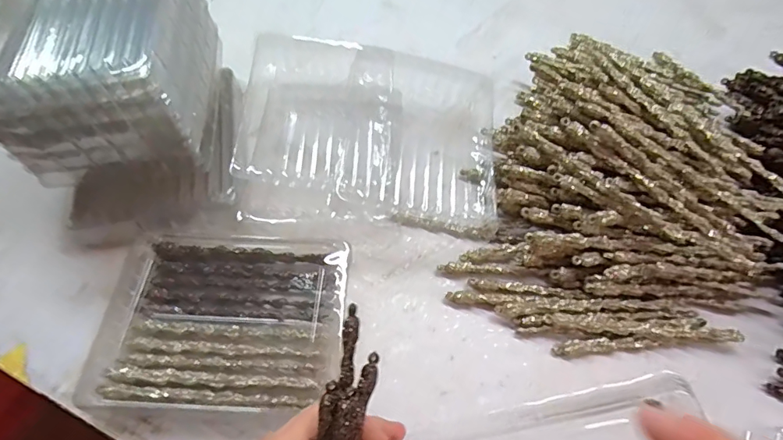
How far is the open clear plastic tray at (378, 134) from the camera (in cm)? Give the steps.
Edge pixels: (235, 139), (490, 137)
Actual size ~ 24.4 cm
Size in the image = sqrt((490 - 235)**2 + (139 - 137)**2) = 255 px
Focal length ~ 460 px
Depth = focal length * actual size / size in the image = 460 * 24.4 / 255 = 44.0 cm
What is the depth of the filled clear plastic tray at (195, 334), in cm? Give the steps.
Edge pixels: (102, 319), (342, 328)
Actual size ~ 18.5 cm
Size in the image = sqrt((342 - 102)**2 + (328 - 319)**2) = 240 px
Depth = focal length * actual size / size in the image = 460 * 18.5 / 240 = 35.5 cm
